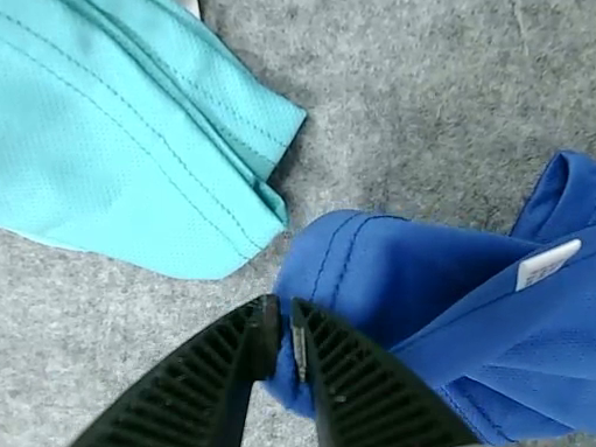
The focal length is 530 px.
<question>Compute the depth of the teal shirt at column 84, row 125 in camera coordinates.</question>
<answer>The camera is 150 mm from the teal shirt at column 84, row 125.</answer>
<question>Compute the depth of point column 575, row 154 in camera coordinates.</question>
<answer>The camera is 171 mm from point column 575, row 154.</answer>
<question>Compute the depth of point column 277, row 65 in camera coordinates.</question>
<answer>The camera is 165 mm from point column 277, row 65.</answer>
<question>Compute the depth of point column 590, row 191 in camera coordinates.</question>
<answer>The camera is 169 mm from point column 590, row 191.</answer>
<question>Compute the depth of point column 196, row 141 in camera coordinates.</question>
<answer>The camera is 156 mm from point column 196, row 141.</answer>
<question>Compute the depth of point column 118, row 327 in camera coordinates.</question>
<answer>The camera is 202 mm from point column 118, row 327.</answer>
